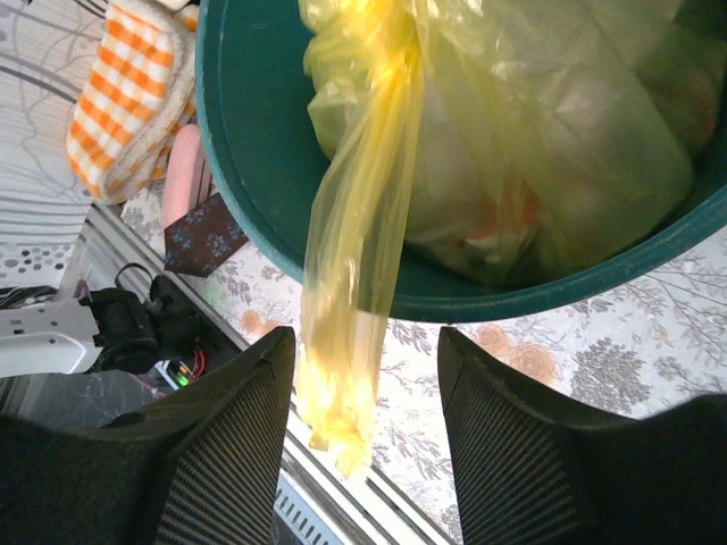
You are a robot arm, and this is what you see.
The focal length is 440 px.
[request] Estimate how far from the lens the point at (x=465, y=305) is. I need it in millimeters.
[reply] 153mm
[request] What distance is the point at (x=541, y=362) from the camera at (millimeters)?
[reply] 386mm
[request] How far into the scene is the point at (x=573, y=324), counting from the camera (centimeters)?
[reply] 37.3cm
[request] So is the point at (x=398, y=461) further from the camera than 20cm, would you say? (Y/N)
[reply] Y
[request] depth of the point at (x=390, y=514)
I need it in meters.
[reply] 0.453m
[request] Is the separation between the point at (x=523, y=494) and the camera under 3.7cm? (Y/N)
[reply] N
